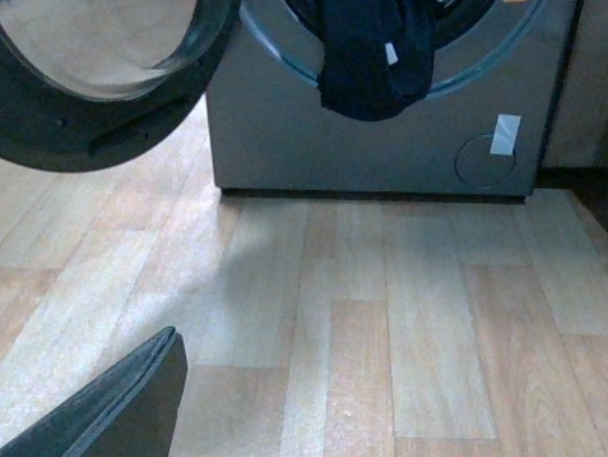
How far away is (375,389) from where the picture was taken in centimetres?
80.0

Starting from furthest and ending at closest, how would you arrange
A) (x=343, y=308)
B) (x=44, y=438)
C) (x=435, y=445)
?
(x=343, y=308) → (x=435, y=445) → (x=44, y=438)

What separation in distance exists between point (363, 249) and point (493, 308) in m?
0.251

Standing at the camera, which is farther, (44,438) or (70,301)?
(70,301)

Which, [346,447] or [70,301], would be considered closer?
[346,447]

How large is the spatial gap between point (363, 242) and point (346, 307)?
182mm

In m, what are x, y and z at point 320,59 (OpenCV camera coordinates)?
(0.029, -0.275, 0.998)

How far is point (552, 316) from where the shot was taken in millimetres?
922

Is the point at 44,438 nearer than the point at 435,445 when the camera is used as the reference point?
Yes

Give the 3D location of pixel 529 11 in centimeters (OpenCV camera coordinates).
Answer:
(36.2, -34.8, 94.0)

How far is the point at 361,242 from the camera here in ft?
3.567

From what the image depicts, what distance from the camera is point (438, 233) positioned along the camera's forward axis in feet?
3.666

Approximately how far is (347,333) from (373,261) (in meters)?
0.183

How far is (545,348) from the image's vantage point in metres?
0.864

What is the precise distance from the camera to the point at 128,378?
0.089 metres

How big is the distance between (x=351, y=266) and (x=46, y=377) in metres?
0.480

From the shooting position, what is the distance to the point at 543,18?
0.947 meters

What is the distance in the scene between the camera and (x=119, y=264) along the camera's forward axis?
1.016 m

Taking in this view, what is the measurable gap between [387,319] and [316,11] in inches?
19.62

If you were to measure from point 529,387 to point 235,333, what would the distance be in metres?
0.422

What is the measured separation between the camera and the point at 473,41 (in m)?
0.976

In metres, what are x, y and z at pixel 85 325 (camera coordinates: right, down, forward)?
(-0.310, 0.139, 0.899)

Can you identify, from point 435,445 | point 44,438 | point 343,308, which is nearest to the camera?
point 44,438
